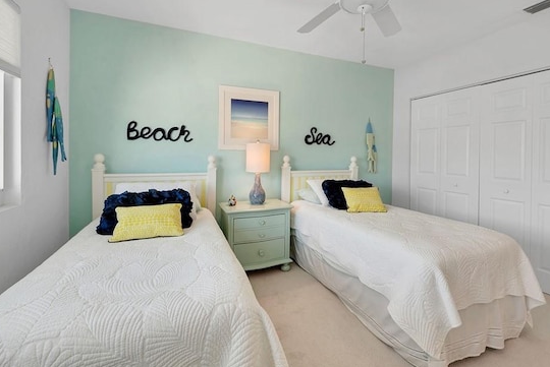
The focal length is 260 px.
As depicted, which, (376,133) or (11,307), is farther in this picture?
(376,133)

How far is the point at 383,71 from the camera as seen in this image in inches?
140

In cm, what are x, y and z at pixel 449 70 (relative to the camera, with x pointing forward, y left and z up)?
(290, -203, 132)

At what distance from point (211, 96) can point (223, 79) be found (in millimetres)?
227

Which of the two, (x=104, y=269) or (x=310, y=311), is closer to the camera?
(x=104, y=269)

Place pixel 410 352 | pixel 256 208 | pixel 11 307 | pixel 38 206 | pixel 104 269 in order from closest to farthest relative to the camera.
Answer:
pixel 11 307
pixel 104 269
pixel 410 352
pixel 38 206
pixel 256 208

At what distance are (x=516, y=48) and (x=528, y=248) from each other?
1.89 meters

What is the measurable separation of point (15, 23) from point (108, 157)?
3.77 feet

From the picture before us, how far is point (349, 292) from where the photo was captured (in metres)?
2.07

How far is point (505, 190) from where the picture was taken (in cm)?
250

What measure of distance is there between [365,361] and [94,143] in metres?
2.76

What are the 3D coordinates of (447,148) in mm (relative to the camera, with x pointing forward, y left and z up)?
(3026, -2070, 419)

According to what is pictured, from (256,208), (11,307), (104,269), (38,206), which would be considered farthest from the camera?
(256,208)

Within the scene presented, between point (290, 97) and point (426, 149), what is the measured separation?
1873mm

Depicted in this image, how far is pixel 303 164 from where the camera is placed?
3.24m

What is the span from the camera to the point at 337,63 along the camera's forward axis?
10.8ft

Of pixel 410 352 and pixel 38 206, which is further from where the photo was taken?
pixel 38 206

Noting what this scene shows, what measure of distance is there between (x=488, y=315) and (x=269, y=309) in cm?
146

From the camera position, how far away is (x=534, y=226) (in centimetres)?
232

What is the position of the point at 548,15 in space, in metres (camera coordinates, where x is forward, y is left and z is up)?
(2.11, -2.37, 1.46)

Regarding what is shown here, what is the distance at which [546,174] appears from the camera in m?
2.22

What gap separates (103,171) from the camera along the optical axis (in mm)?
2448

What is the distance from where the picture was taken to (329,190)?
2.78m
